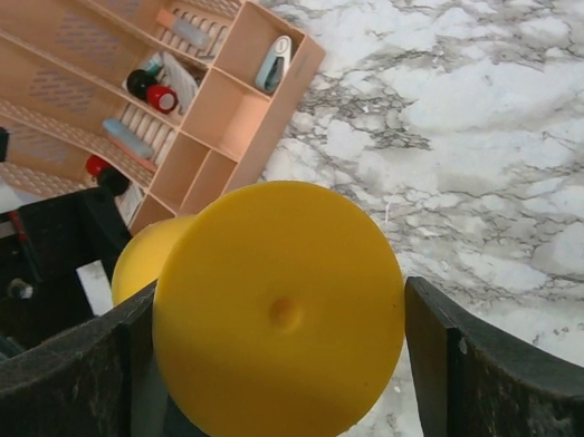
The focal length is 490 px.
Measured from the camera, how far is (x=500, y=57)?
1.493ft

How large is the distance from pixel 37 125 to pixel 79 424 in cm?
64.6

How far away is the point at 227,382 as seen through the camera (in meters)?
0.123

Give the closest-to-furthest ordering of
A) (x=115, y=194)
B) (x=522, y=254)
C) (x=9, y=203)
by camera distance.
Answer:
(x=9, y=203), (x=522, y=254), (x=115, y=194)

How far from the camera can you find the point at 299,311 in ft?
0.420

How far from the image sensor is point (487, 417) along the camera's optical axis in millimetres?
74

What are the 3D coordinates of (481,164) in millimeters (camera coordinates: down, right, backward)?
(-51, 178, -445)

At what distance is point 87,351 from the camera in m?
0.088

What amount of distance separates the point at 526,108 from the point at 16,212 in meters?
0.417

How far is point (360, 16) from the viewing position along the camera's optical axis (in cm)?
55.9

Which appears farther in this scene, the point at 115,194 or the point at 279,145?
the point at 115,194

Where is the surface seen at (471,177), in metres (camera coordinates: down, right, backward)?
(-0.038, 0.169, -0.448)

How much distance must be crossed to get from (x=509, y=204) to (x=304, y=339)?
0.355m

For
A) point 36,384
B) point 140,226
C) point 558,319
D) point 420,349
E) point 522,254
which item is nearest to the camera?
point 36,384

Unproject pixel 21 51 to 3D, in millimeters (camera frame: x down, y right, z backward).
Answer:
(-216, -348, -638)

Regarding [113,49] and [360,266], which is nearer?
[360,266]

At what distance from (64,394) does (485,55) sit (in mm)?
486

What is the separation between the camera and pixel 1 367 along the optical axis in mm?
83

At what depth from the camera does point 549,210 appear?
0.404m

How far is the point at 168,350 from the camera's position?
0.121 metres

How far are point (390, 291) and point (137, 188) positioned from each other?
1.815ft

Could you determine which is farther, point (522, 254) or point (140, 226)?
point (140, 226)

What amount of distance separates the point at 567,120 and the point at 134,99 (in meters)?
0.534
